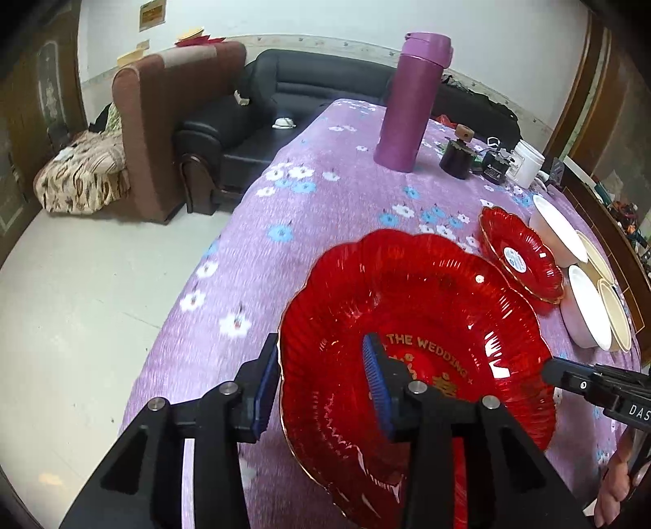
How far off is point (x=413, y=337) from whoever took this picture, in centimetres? roughly 16.3 centimeters
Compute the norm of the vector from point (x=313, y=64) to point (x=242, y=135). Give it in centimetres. roughly 63.3 centimeters
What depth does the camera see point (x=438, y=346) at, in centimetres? roughly 16.1 centimeters
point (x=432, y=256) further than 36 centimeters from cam no
